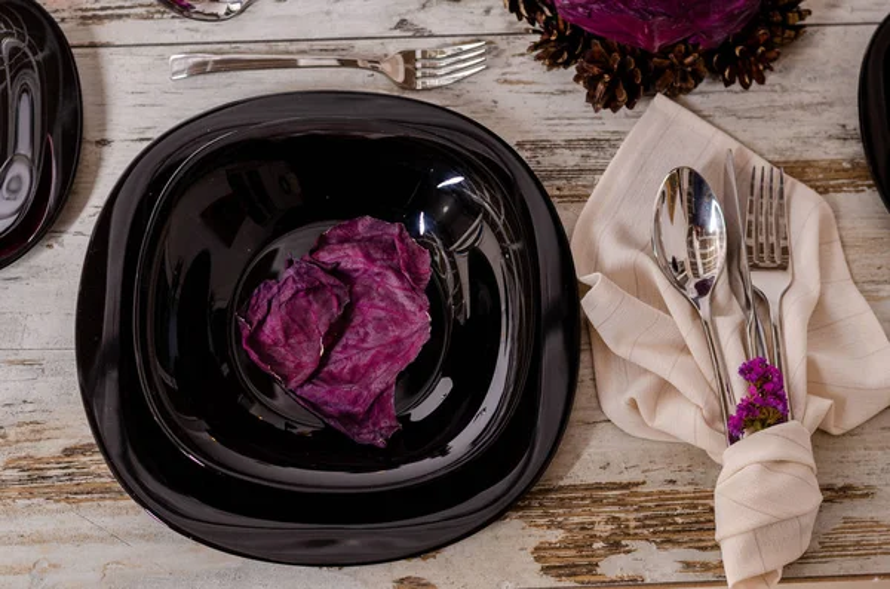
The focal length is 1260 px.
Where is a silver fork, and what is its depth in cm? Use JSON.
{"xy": [393, 66], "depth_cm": 71.5}
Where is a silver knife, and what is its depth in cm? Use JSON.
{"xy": [740, 263], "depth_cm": 67.5}
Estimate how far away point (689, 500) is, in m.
0.654
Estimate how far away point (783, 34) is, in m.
0.707
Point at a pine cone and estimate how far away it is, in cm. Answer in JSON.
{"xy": [611, 76], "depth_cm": 69.5}
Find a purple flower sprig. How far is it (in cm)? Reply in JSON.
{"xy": [760, 399], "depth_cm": 63.2}
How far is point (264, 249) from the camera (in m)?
0.688
